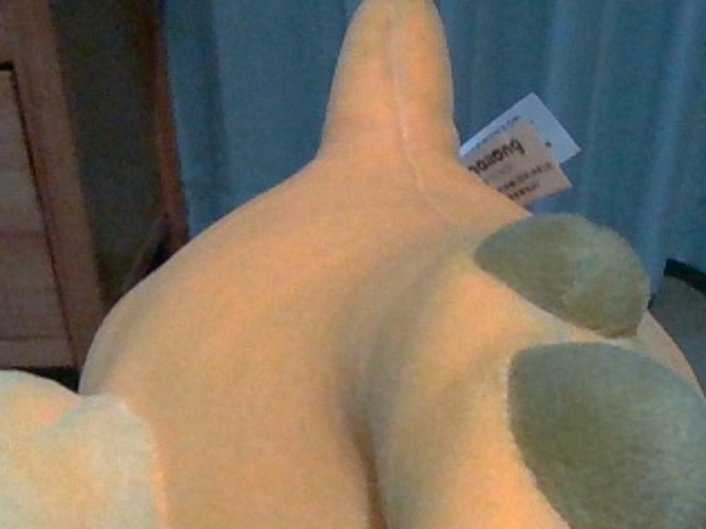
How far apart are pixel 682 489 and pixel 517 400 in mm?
15

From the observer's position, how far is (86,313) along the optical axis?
0.899 metres

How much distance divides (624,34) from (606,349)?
1.131m

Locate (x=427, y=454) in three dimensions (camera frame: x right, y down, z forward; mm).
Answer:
(6, 16, 73)

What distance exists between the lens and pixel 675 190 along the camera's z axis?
1165mm

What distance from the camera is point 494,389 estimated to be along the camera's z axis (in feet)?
0.237

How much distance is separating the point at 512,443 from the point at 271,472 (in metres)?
0.063

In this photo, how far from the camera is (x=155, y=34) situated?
1096mm

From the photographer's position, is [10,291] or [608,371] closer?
[608,371]

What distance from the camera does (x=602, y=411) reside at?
67mm

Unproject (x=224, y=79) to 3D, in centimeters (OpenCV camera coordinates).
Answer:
(-16.0, -23.2, 114.6)

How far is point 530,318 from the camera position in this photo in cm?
7.8

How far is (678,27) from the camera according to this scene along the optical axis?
1062 millimetres

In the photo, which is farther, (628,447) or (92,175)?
(92,175)

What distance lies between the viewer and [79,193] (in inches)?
33.11

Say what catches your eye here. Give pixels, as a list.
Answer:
- soft rounded orange-yellow plush animal [313,409]
- white tag [517,152]

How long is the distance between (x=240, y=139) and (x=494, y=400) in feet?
3.735
